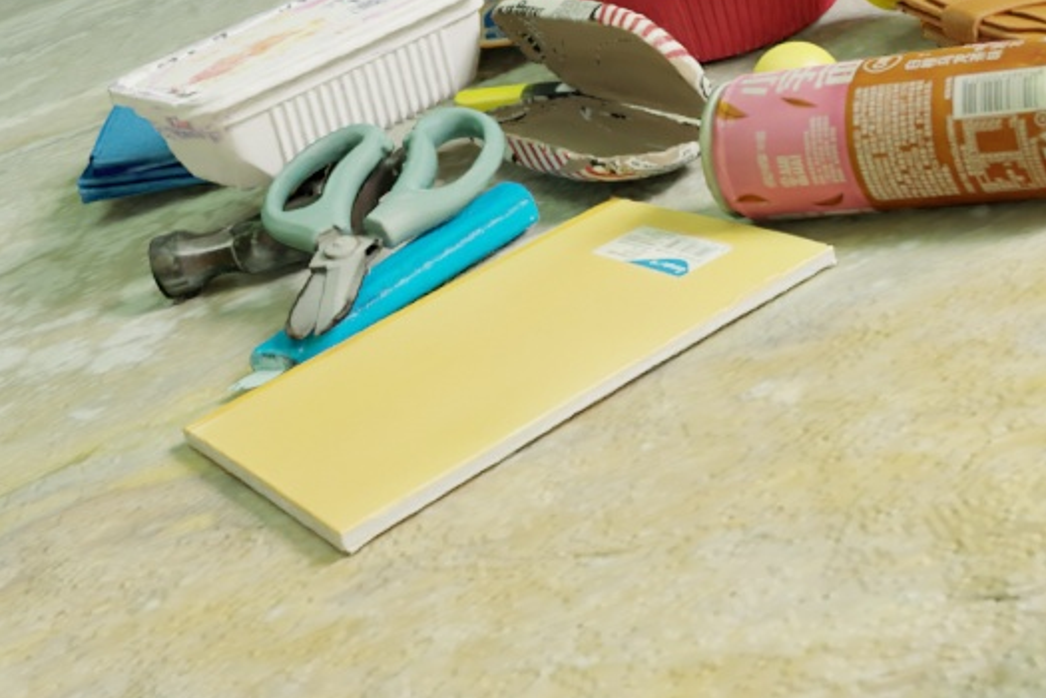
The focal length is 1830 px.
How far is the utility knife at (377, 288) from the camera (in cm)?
74.7
